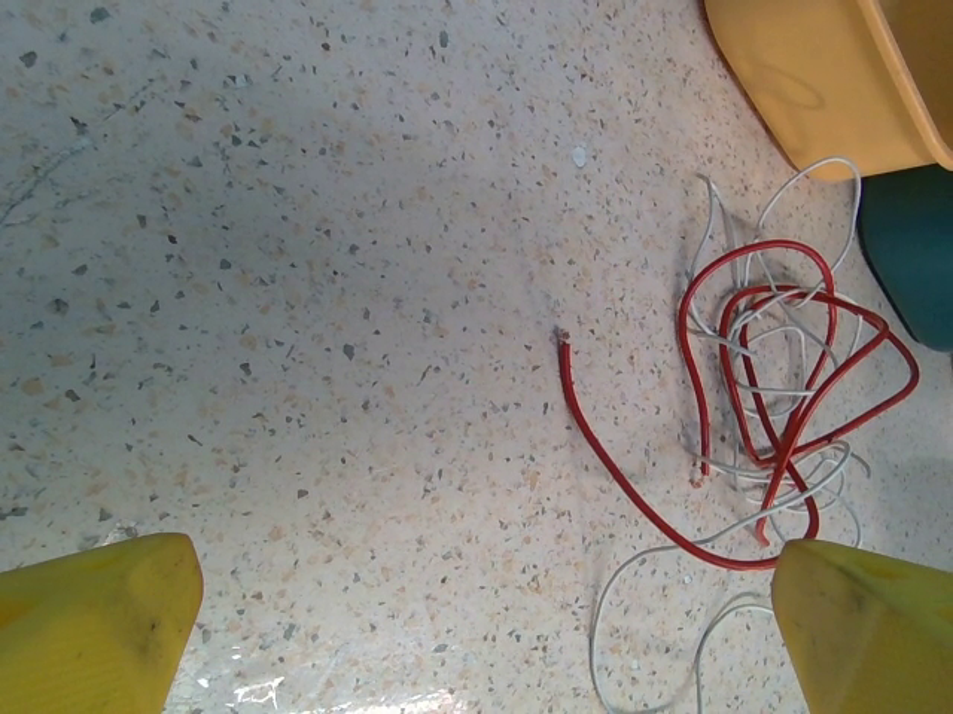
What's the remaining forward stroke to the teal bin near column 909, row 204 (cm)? 24.9 cm
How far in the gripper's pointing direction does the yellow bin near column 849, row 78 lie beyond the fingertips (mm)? 197 mm
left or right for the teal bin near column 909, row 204 Right
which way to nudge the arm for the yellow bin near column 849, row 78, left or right Right
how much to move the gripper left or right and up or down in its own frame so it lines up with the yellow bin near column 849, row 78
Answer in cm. Right by 14.8 cm; up by 6.8 cm
